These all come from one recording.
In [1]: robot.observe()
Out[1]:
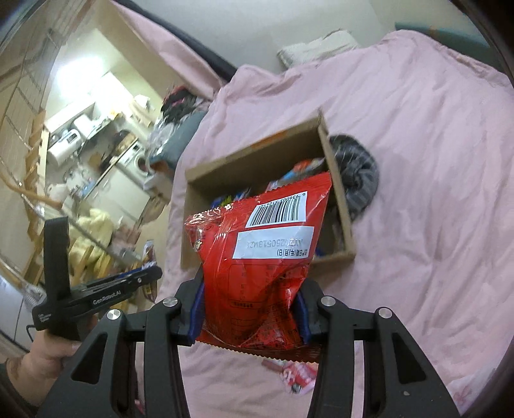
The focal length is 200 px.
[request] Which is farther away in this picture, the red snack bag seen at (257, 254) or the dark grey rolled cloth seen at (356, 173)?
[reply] The dark grey rolled cloth
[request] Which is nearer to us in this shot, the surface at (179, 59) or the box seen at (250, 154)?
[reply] The box seen at (250, 154)
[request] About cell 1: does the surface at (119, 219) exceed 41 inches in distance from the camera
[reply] Yep
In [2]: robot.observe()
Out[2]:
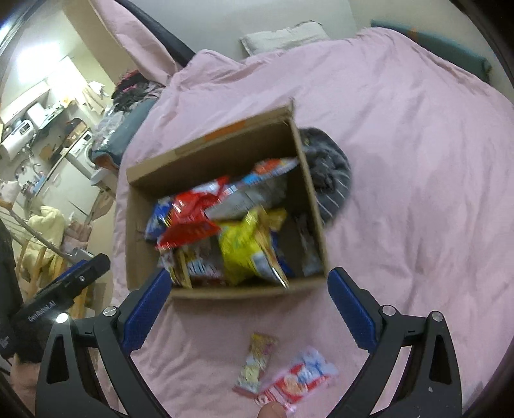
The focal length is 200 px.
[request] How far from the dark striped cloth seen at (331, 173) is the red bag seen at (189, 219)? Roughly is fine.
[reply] ~8 inches
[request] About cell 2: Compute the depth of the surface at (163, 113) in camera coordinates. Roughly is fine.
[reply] ~23 inches
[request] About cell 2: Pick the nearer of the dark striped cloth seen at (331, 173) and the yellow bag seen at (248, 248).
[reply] The yellow bag
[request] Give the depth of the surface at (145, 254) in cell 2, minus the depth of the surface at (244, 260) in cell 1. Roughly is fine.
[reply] 8 inches
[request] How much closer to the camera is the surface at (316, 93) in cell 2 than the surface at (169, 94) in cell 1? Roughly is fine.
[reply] 22 inches
